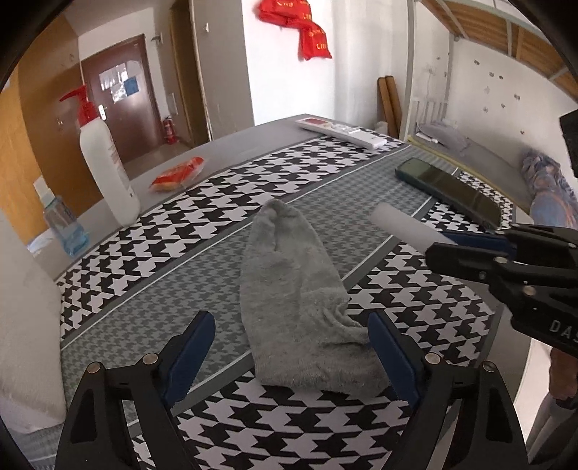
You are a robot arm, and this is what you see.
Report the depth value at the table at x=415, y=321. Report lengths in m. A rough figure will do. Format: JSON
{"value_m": 0.14}

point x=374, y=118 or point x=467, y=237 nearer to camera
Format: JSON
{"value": "point x=467, y=237"}

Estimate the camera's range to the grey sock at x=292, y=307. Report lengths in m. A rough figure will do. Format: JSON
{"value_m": 0.15}

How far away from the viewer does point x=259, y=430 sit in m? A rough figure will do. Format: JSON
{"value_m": 0.10}

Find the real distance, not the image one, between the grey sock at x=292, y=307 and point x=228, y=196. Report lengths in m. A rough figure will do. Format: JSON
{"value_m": 0.17}

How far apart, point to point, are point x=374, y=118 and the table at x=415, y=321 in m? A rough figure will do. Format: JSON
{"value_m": 2.28}

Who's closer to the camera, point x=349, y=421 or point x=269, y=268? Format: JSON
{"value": "point x=349, y=421"}

